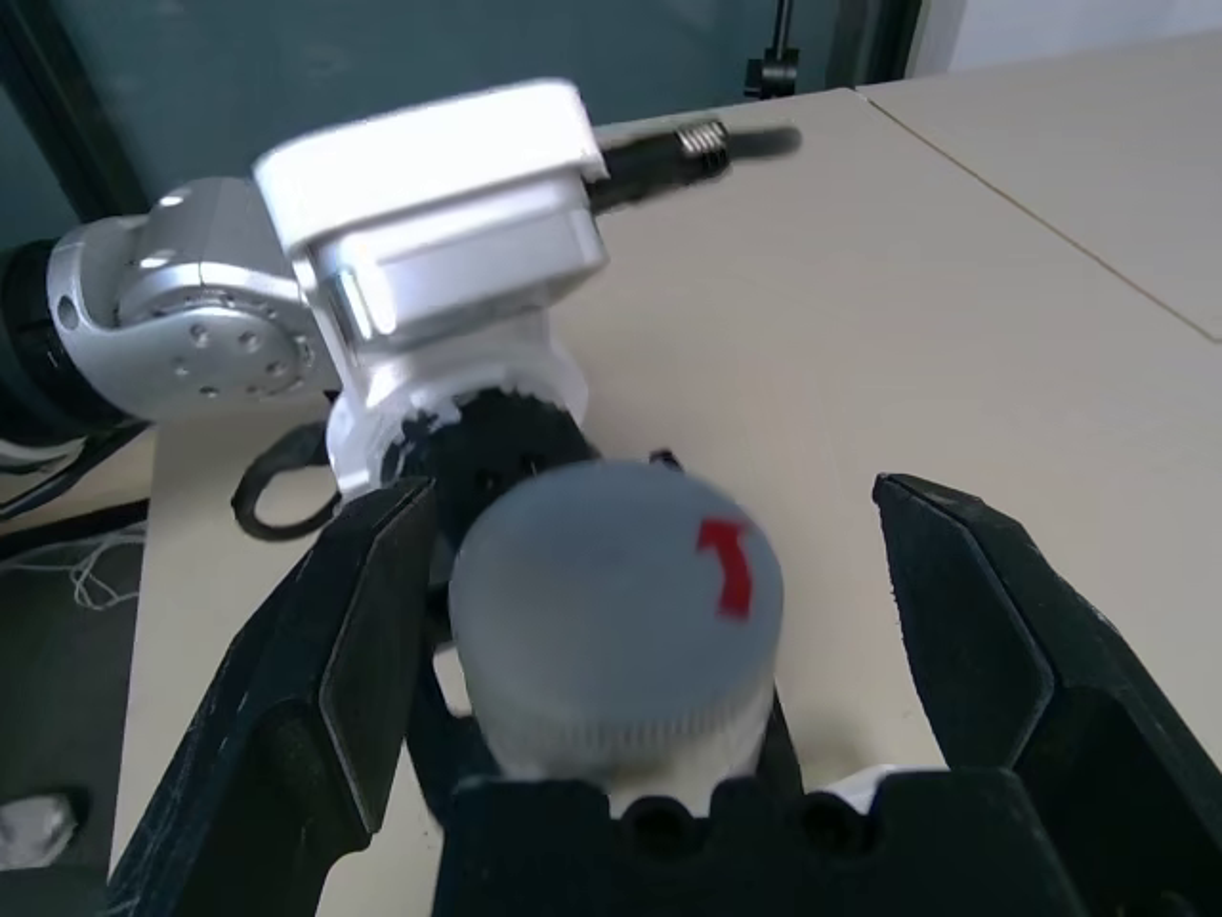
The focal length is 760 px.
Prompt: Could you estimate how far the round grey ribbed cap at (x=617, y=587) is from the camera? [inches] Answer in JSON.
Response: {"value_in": 4}

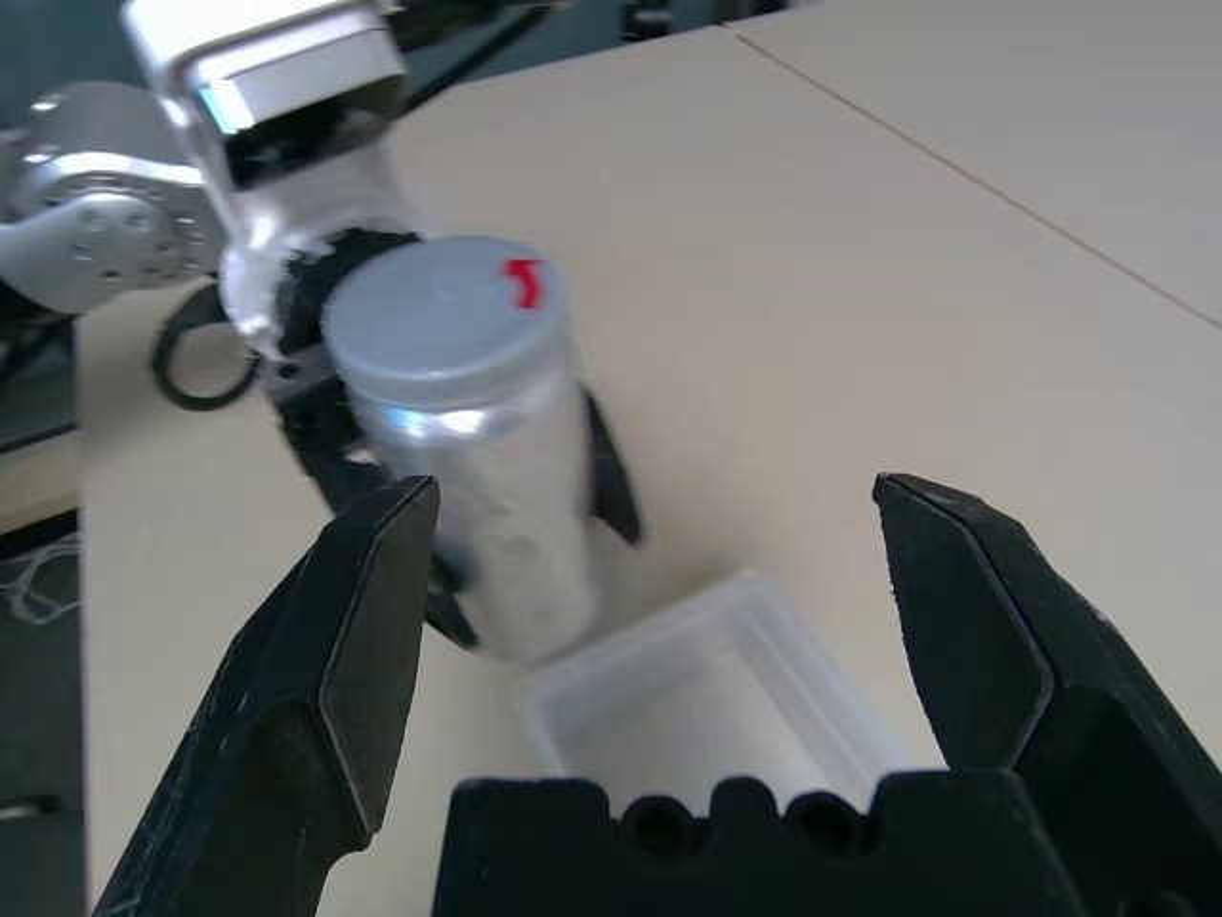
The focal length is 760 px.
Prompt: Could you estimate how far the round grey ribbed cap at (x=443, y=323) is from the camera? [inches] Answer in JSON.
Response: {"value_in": 5}

